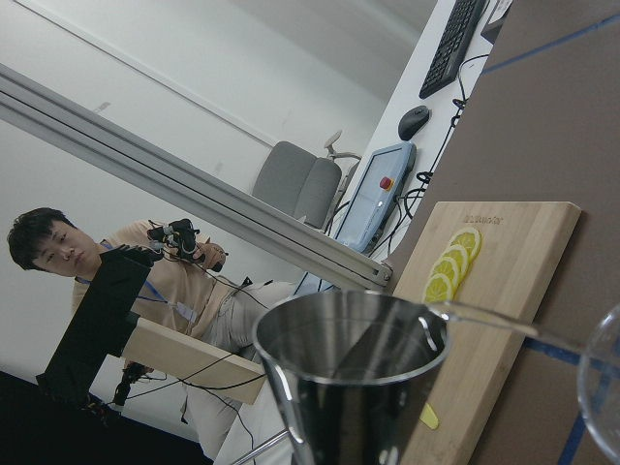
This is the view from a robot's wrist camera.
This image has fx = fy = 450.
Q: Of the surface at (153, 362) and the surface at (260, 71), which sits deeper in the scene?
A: The surface at (260, 71) is deeper.
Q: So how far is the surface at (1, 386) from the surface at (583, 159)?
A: About 2.60 m, straight-line.
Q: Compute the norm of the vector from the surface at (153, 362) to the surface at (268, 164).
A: They're about 1.49 m apart.
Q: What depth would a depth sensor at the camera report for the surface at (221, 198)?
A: Around 0.63 m.
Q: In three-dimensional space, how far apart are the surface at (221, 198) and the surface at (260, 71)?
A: 2.18 m
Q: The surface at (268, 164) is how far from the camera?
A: Roughly 2.51 m.
